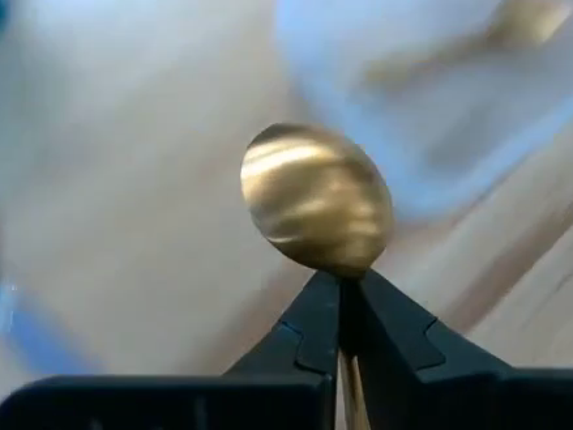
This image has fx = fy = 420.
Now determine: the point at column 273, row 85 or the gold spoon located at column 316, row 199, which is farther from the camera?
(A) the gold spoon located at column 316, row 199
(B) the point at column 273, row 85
B
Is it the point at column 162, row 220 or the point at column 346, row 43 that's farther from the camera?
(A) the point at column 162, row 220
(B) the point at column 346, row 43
B
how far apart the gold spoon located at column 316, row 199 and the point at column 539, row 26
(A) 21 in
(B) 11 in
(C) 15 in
B
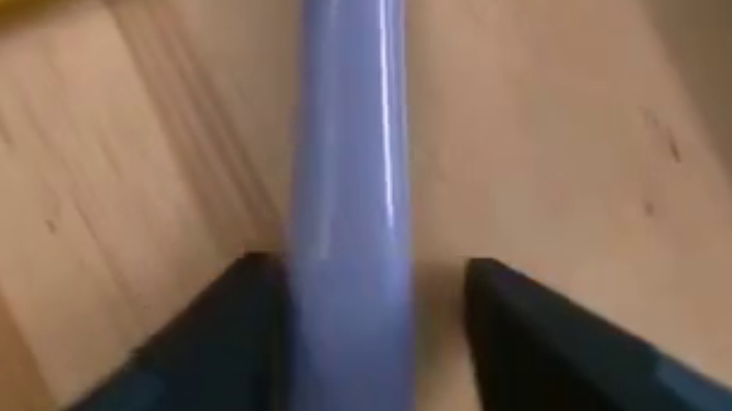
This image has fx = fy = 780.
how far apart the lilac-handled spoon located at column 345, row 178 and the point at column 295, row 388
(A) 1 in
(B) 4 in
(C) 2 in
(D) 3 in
A
